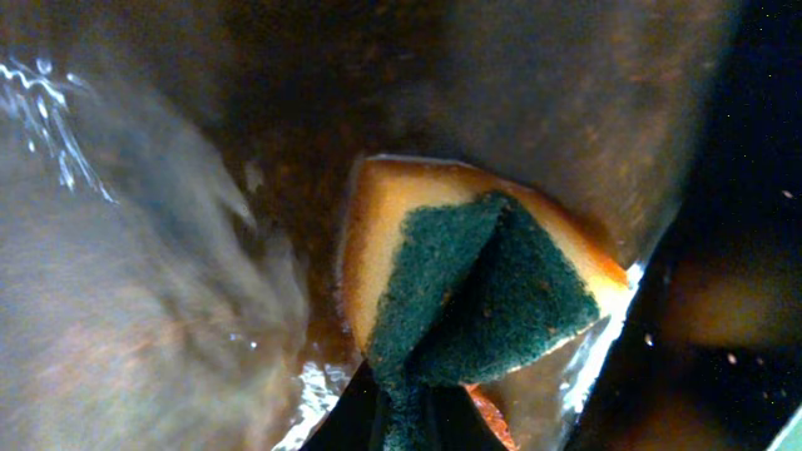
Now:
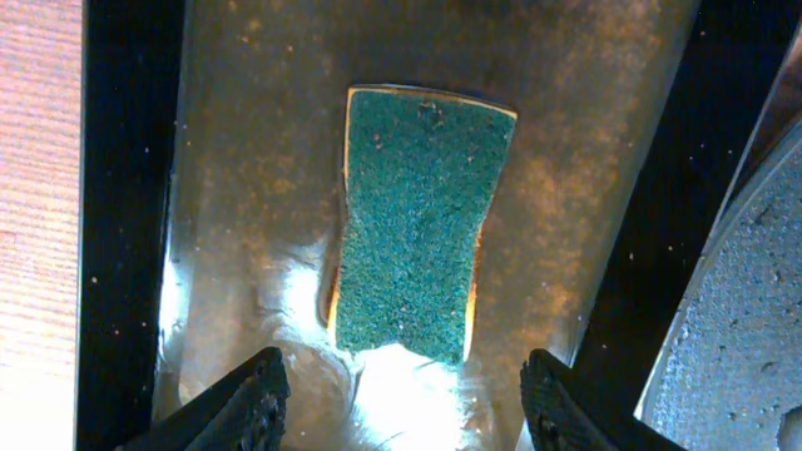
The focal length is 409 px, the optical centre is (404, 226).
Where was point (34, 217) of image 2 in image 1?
out of view
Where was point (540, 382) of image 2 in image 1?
on the gripper
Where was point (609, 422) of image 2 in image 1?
on the gripper
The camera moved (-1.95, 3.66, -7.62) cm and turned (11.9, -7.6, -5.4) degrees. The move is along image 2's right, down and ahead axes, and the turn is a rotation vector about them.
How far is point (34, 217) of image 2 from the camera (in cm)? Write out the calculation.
In image 1: out of view, so can't triangulate
Depth ≈ 16.1 cm
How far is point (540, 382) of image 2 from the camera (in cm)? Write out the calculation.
In image 1: it moves with the camera, so can't triangulate
Depth ≈ 8.3 cm
